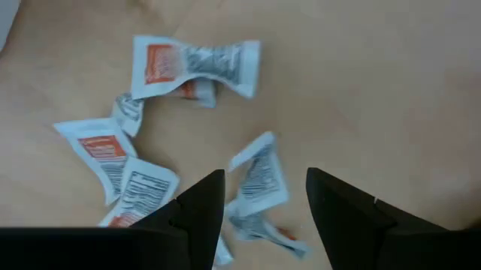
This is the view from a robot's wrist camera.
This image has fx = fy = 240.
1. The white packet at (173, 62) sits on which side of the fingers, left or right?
left
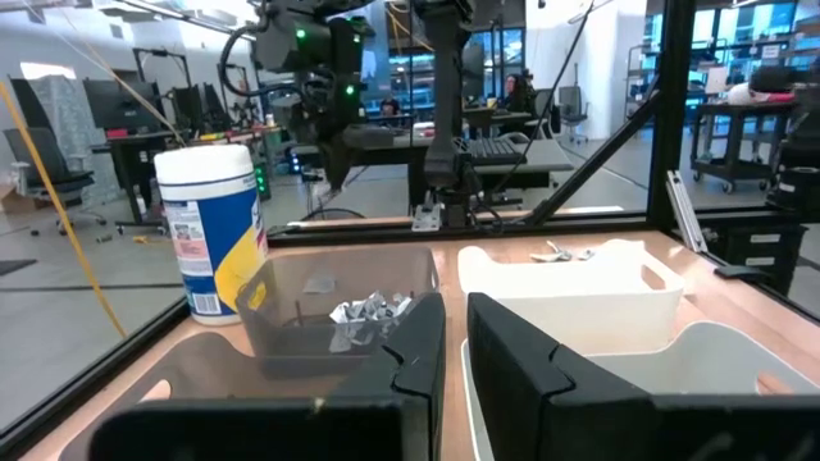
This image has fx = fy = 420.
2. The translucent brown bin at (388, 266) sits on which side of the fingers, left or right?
left
